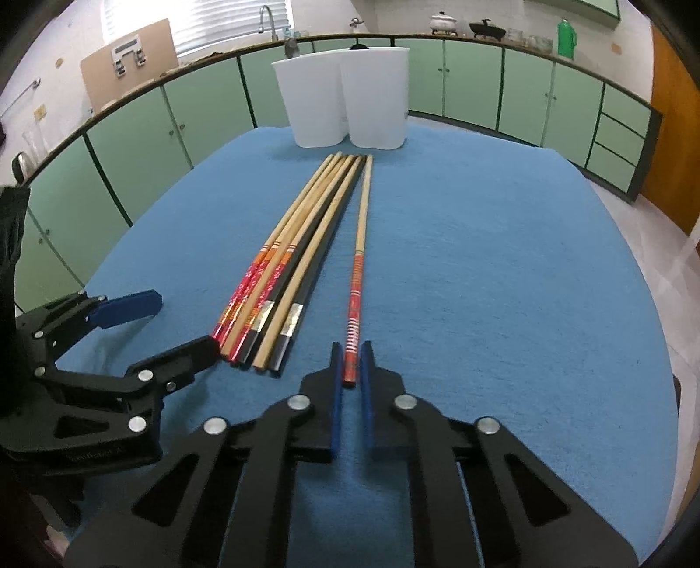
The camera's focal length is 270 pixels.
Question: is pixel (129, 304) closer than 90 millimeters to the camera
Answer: no

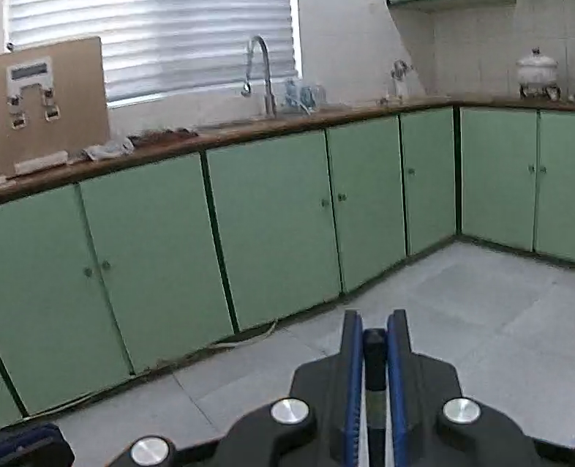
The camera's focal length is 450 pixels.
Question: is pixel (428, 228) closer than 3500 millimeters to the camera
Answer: yes

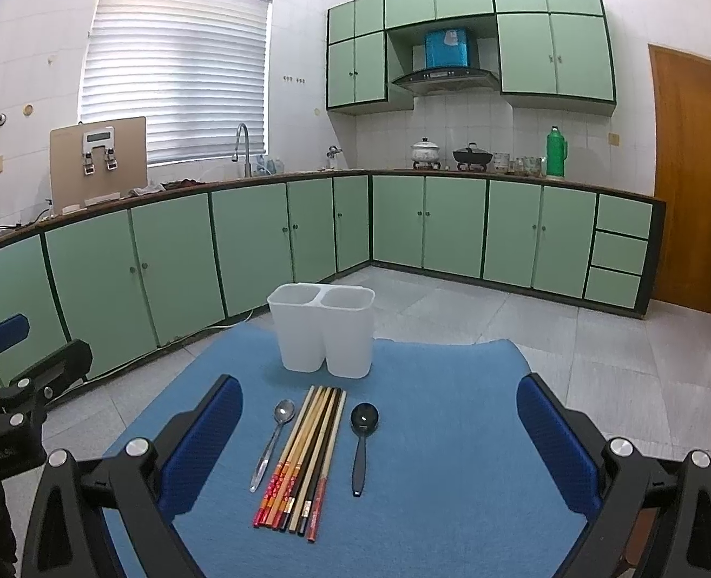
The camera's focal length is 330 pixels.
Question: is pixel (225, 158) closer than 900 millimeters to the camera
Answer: no

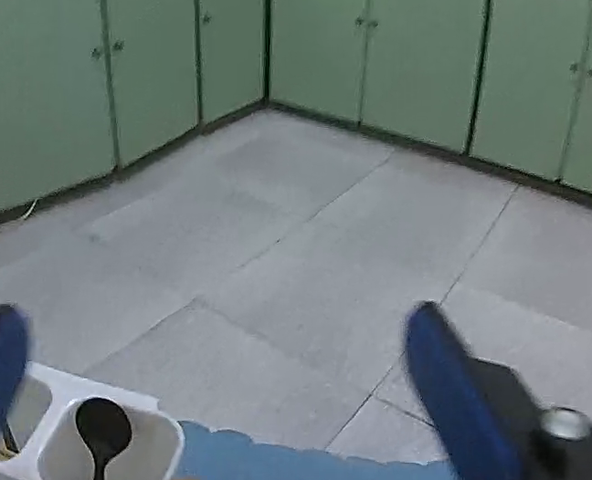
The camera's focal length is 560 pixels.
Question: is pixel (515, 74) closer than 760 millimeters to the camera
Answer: no

